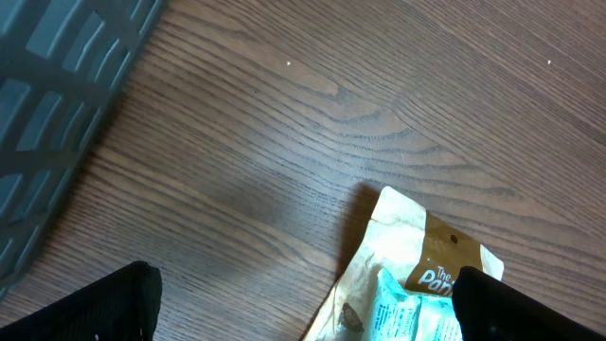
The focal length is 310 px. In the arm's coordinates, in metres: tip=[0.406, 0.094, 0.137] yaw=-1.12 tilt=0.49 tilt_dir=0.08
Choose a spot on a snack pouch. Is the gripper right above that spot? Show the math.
Snack pouch: pixel (411, 245)
Going straight down, the gripper lands at: (266, 213)
Gap right in the image ≈ 0.100 m
Gap up in the image ≈ -0.019 m
Image right, in the arm's axes = (cos(yaw), sin(yaw)) = (cos(-1.12), sin(-1.12)) = (0.436, -0.900)
Image up, in the arm's axes = (-sin(yaw), cos(yaw)) = (0.900, 0.436)
Move = gap right * image right + gap up * image up = 0.100 * (0.436, -0.900) + (-0.019) * (0.900, 0.436) = (0.026, -0.098) m
Target = tip + move = (0.406, 0.094) + (0.026, -0.098) = (0.432, -0.004) m
Distance to move = sqrt(0.026^2 + (-0.098)^2) = 0.101 m
Lined up (within 0.02 m)? 0.101 >= 0.02, so no
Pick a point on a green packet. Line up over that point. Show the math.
Green packet: pixel (411, 316)
Going straight down, the gripper lands at: (266, 213)
Gap right in the image ≈ 0.089 m
Gap up in the image ≈ -0.061 m
Image right, in the arm's axes = (cos(yaw), sin(yaw)) = (cos(-1.12), sin(-1.12)) = (0.436, -0.900)
Image up, in the arm's axes = (-sin(yaw), cos(yaw)) = (0.900, 0.436)
Move = gap right * image right + gap up * image up = 0.089 * (0.436, -0.900) + (-0.061) * (0.900, 0.436) = (-0.016, -0.107) m
Target = tip + move = (0.406, 0.094) + (-0.016, -0.107) = (0.390, -0.013) m
Distance to move = sqrt((-0.016)^2 + (-0.107)^2) = 0.108 m
Lined up before the move (within 0.02 m)? 0.108 >= 0.02, so no
